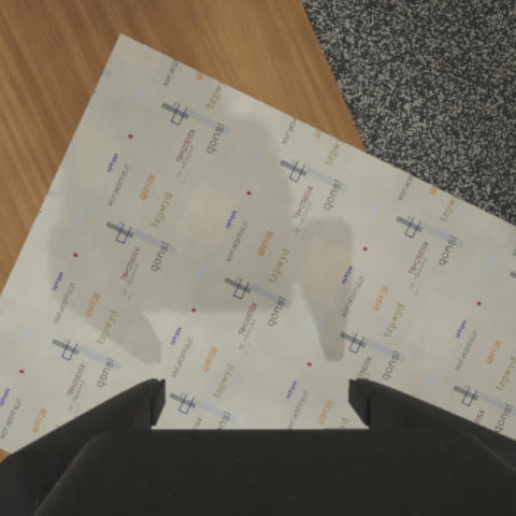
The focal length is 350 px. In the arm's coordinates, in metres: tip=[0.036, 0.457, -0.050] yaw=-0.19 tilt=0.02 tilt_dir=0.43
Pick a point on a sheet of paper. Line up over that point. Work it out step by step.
Sheet of paper: at (280, 283)
Going straight down, the gripper lands at: (253, 373)
Error right in the picture ≈ 0.014 m
Error up in the picture ≈ 0.045 m
Picture right, in the arm's axes = (cos(yaw), sin(yaw)) = (cos(-0.19), sin(-0.19)) = (0.982, -0.189)
Picture up, in the arm's axes = (-sin(yaw), cos(yaw)) = (0.189, 0.982)
Move = error right × picture right + error up × picture up = 0.014 × (0.982, -0.189) + 0.045 × (0.189, 0.982) = (0.022, 0.042) m
Goal = tip + move = (0.036, 0.457) + (0.022, 0.042) = (0.058, 0.499) m
Length of the move = √(0.022² + 0.042²) = 0.047 m
Lined up before moving (within 0.02 m)? 0.047 ≥ 0.02, so no
